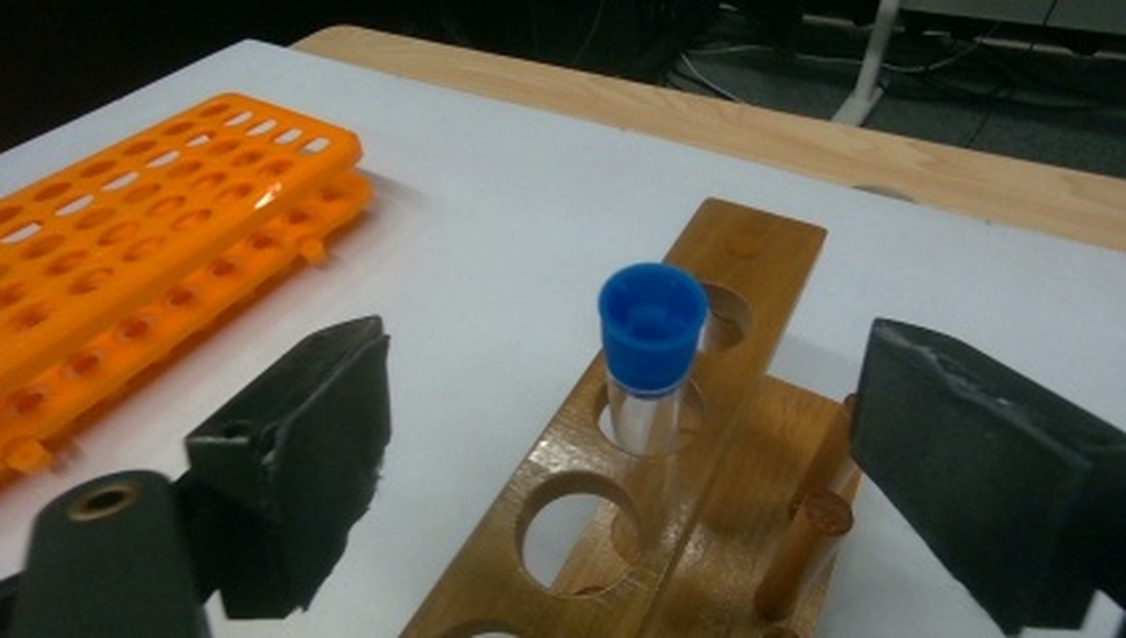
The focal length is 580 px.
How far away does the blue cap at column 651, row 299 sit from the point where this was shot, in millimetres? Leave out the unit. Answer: 90
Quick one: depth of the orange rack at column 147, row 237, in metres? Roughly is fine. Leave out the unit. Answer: 0.25
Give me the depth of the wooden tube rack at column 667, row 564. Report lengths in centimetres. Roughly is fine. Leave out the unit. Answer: 10
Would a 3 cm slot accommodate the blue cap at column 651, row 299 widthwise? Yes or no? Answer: Yes.
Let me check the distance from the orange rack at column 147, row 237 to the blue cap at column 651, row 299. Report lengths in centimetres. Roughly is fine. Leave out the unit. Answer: 25
